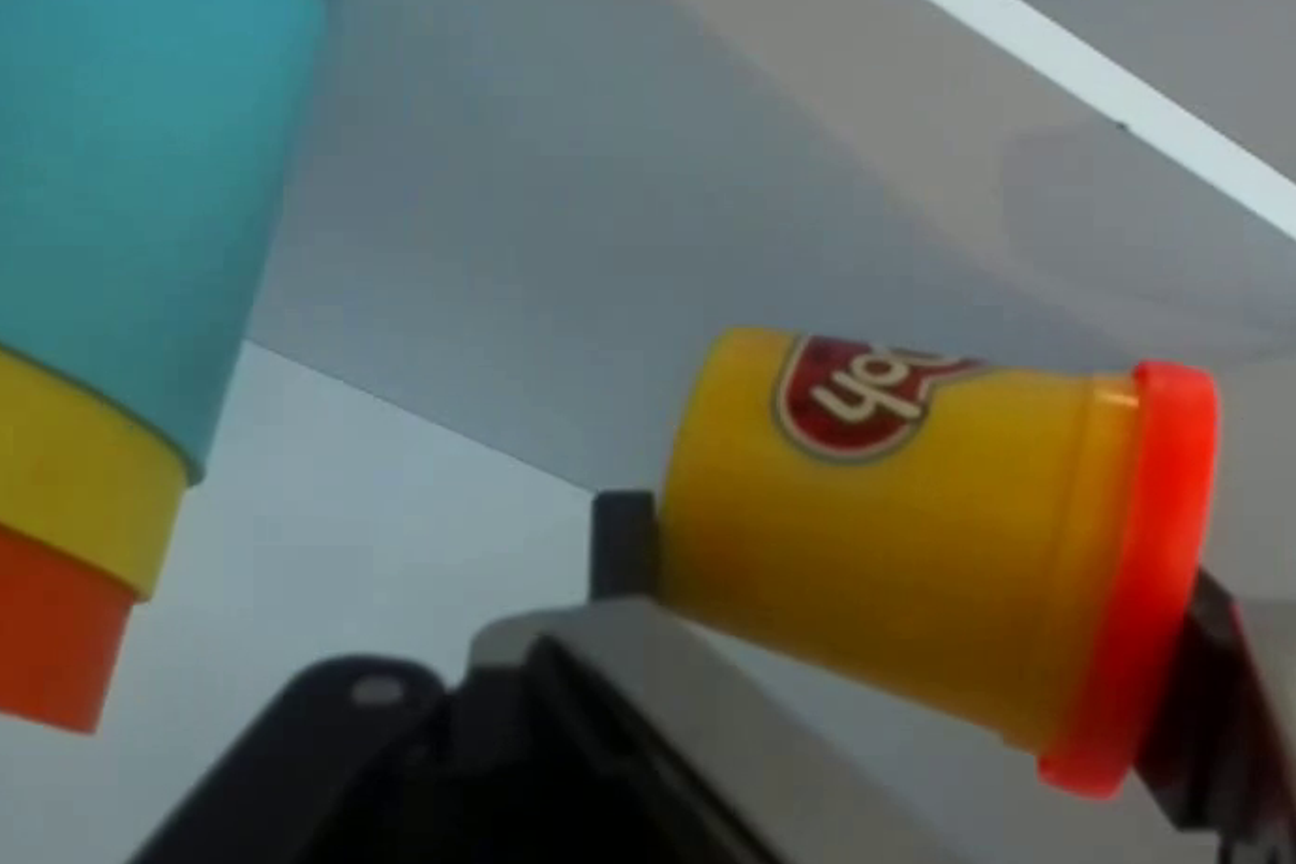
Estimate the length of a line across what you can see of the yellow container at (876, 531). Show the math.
True size ≈ 5.6 cm
Opposite edges: (670, 456), (1188, 596)
Size in the image = √((1188 - 670)² + (596 - 456)²) = 537 px
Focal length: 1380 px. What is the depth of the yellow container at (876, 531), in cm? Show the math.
Distance from the camera = focal length · true size / size in the image = 1380 · 5.6 / 537 = 14.4 cm
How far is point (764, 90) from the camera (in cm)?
21.9
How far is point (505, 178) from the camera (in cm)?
26.9
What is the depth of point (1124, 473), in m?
0.137
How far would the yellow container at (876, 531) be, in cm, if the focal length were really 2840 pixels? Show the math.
Distance from the camera = focal length · true size / size in the image = 2840 · 5.6 / 537 = 29.6 cm
